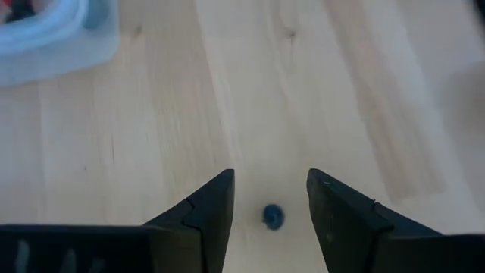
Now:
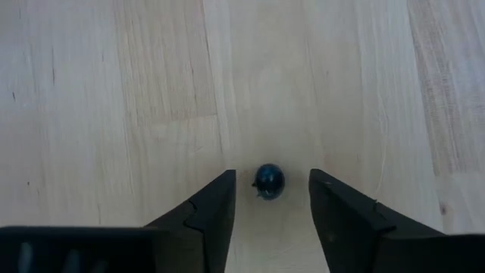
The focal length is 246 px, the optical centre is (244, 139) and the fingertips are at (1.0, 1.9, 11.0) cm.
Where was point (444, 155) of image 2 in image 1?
[393, 187]
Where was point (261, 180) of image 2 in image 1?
[267, 215]
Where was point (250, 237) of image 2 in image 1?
[261, 262]
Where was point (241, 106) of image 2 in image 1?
[247, 161]
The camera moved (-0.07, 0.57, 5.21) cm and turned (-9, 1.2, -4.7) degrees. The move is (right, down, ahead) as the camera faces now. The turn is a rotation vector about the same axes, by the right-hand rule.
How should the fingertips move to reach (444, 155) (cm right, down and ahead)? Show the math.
Same point in image 1: (393, 187)
Lens distortion: small
With the camera's turn undone = (393, 187) rotated by (9, -1.2, 4.7) degrees = (380, 159)
Parallax in x = 380 - 444 = -64 px
Pixels from centre = 380 - 244 = 136 px
Depth = (focal length * move right - pixels from centre * move ahead) / parallax = (246 * (-0.07) - 136 * 5.21) / (-64) = (-17.22 - 708.56) / (-64) = -725.78 / (-64) = 11.3 cm
Right of the camera = (x - centre x) * depth / focal length = (444 - 244) * 11.3 / 246 = 9.2 cm
Down from the camera = (y - centre y) * depth / focal length = (155 - 139) * 11.3 / 246 = 0.7 cm
Offset = (right, down, depth) - fingertips = (9.2, 0.7, 11.3) - (1.0, 1.9, 11.0) = (8.2, -1.2, 0.3) cm
Between the fingers? no
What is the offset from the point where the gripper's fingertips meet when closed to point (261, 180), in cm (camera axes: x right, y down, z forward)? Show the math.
Same point in image 1: (267, 215)
Lens distortion: small
With the camera's turn undone = (267, 215) rotated by (9, -1.2, 4.7) degrees = (257, 176)
Parallax in x = 257 - 261 = -4 px, too small to triangulate
Estimated depth ≈ 11.2 cm
Right of the camera = (x - centre x) * depth / focal length = (261 - 244) * 11.2 / 246 = 0.8 cm
Down from the camera = (y - centre y) * depth / focal length = (180 - 139) * 11.2 / 246 = 1.9 cm
Offset = (right, down, depth) - fingertips = (0.8, 1.9, 11.2) - (1.0, 1.9, 11.0) = (-0.2, 0.0, 0.2) cm
Between the fingers? yes
